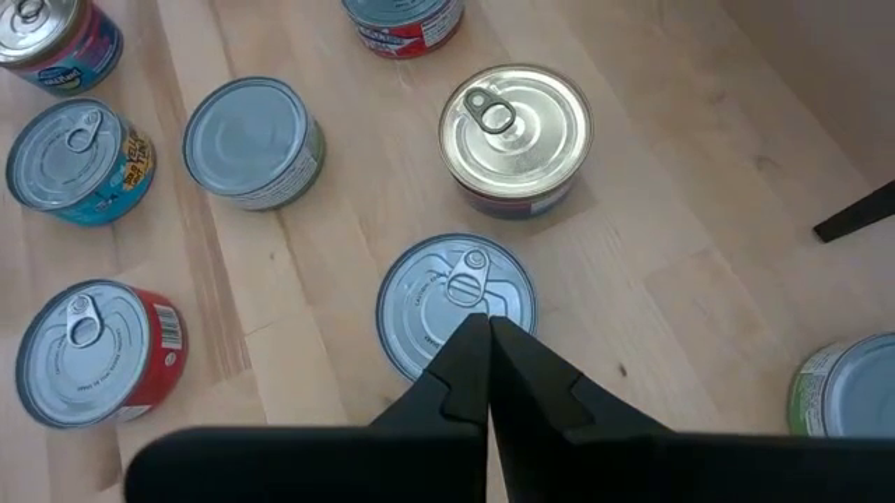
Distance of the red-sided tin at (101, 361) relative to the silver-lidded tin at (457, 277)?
8.5 in.
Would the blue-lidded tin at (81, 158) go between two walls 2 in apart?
Nope.
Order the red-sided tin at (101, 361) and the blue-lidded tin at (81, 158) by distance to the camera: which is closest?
The red-sided tin.
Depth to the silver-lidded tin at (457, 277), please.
9.7 in.
